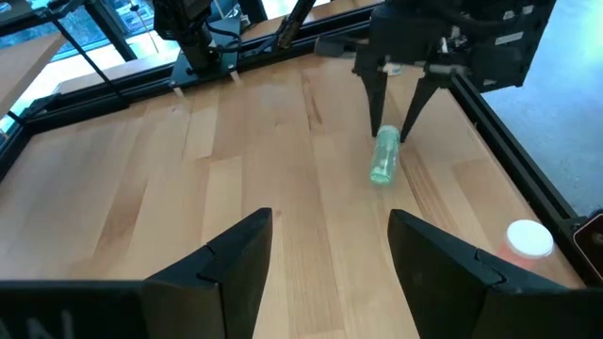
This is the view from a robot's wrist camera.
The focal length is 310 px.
In the camera's view, which direction should the gripper travel to get farther from the bottle near (383, 160), left or right?
Left
Taking x to grow rightward, would the offset dx = x_centre - x_object for the white cap near (530, 241) be negative or positive?
Negative
If someone looks at this photo as it is, which side, right or left, should they search for the white cap near (530, 241)?
Right
